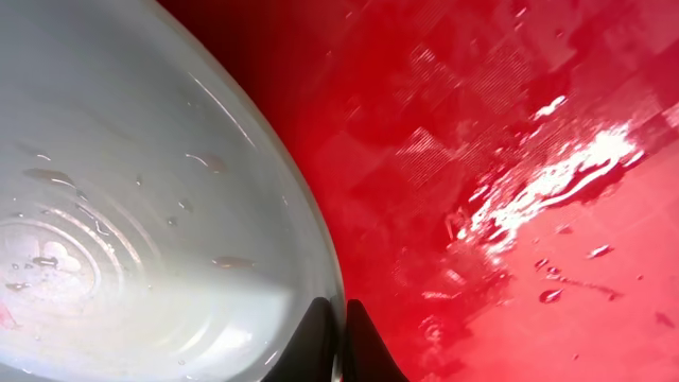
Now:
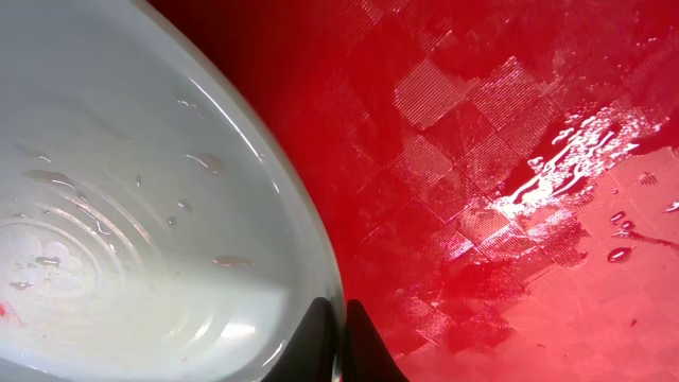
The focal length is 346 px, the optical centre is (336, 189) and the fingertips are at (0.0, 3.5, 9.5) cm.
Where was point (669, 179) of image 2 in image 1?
[584, 230]
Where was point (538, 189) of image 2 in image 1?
[465, 238]
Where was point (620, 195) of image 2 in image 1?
[541, 244]
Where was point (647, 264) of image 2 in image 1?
[577, 305]
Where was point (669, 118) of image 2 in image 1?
[574, 176]
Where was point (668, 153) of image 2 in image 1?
[579, 207]
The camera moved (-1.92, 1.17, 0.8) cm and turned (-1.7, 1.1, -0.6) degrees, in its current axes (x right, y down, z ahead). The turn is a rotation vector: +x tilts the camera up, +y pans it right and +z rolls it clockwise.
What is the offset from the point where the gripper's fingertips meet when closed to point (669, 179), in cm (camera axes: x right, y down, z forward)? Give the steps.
Match in image 1: (584, 230)
Lens distortion: small
Corrected for the turn = (584, 230) rotated by (1.7, -1.1, 0.6) degrees = (573, 222)
Shift in x = 573 - 669 = -96 px
Pixels from centre = 573 - 336 = 237 px
Depth = (focal length · move right - pixels from centre · move ahead) / shift = (346 · (-1.92) - 237 · 0.8) / (-96) = (-664.32 - 189.6) / (-96) = -853.92 / (-96) = 8.9 cm
Right of the camera = (x - centre x) · depth / focal length = (669 - 336) · 8.9 / 346 = 8.6 cm
Down from the camera = (y - centre y) · depth / focal length = (179 - 189) · 8.9 / 346 = -0.3 cm
Offset = (right, down, depth) - fingertips = (8.6, -0.3, 8.9) - (0.0, 3.5, 9.5) = (8.6, -3.8, -0.6) cm
Is that point where the fingertips would close? no
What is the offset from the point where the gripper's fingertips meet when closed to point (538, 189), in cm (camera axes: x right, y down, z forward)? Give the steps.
Match in image 1: (465, 238)
Lens distortion: small
Corrected for the turn = (465, 238) rotated by (1.7, -1.1, 0.6) degrees = (457, 229)
Shift in x = 457 - 538 = -81 px
Pixels from centre = 457 - 336 = 121 px
Depth = (focal length · move right - pixels from centre · move ahead) / shift = (346 · (-1.92) - 121 · 0.8) / (-81) = (-664.32 - 96.8) / (-81) = -761.12 / (-81) = 9.4 cm
Right of the camera = (x - centre x) · depth / focal length = (538 - 336) · 9.4 / 346 = 5.5 cm
Down from the camera = (y - centre y) · depth / focal length = (189 - 189) · 9.4 / 346 = 0.0 cm
Offset = (right, down, depth) - fingertips = (5.5, 0.0, 9.4) - (0.0, 3.5, 9.5) = (5.5, -3.5, -0.1) cm
Is that point where the fingertips would close? no
